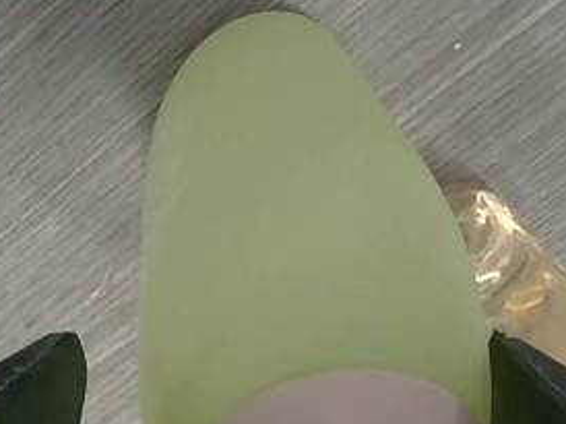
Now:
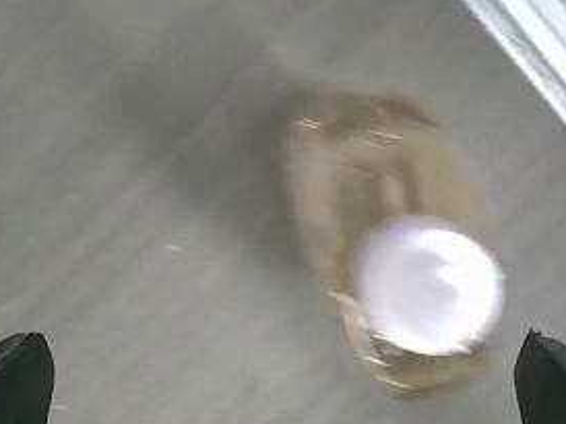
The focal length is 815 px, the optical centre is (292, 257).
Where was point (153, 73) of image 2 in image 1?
hidden
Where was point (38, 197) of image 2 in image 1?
[46, 291]
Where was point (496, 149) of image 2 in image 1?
out of view
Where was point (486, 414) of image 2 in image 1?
out of view
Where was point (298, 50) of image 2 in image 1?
[426, 117]
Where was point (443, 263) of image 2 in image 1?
out of view
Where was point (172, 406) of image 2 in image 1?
out of view
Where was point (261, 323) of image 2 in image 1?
out of view
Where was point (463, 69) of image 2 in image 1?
out of view
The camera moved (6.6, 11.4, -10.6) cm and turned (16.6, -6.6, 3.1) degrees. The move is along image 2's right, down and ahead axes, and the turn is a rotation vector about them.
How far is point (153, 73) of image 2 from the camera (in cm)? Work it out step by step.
Match in image 1: hidden, so can't triangulate
Depth by eye ≈ 34.7 cm
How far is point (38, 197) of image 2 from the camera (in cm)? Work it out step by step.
Match in image 1: (46, 291)
Lens distortion: small
With the camera's turn undone = (46, 291) rotated by (-16.6, 6.6, -3.1) degrees = (144, 545)
Disparity in y = 545 − 197 = 348 px
Pixels from centre = 545 − 257 = 288 px
Depth = (focal length × move down − pixels from centre × move ahead) ÷ disparity = (815 × 11.4 − 288 × (-10.6)) ÷ 348 = (9291 − (-3052.8)) ÷ 348 = 12343.8 ÷ 348 = 35.5 cm
